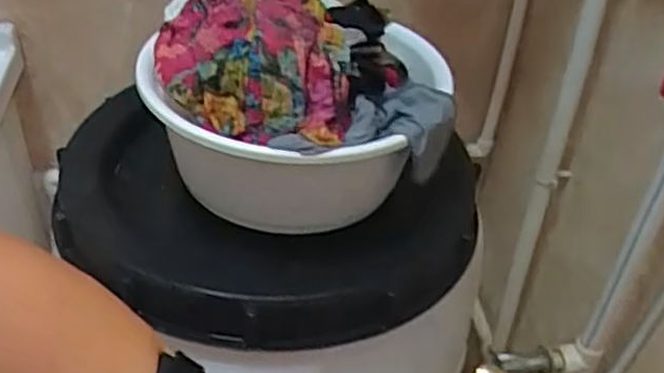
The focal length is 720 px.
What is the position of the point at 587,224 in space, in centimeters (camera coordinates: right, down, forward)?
(37.3, 5.6, 111.1)

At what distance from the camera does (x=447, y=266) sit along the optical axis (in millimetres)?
775

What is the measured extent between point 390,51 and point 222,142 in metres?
0.231

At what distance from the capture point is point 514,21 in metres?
1.243

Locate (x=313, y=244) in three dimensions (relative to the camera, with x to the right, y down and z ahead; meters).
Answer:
(-0.022, 0.064, 0.795)

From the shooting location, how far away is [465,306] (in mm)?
871

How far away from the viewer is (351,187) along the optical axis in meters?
0.723

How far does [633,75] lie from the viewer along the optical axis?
35.98 inches

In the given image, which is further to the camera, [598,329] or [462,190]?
[598,329]

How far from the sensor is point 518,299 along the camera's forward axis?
1.272 meters

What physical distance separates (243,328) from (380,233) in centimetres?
18.1

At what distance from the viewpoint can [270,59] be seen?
688 mm

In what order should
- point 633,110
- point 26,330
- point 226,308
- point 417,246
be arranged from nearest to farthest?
point 26,330 → point 226,308 → point 417,246 → point 633,110

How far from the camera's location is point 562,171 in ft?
3.471

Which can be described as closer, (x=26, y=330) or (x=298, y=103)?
(x=26, y=330)

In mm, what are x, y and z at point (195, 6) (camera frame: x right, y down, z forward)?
(-148, -195, 764)

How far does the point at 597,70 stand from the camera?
1.017 meters

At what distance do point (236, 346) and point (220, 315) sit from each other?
40 mm

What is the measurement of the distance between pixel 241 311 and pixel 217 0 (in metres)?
0.324

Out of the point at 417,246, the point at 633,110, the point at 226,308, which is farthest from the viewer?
the point at 633,110

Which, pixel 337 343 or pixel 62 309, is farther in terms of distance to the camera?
pixel 337 343

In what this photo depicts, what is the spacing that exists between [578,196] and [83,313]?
866mm

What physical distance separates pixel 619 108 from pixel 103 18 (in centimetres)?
71.9
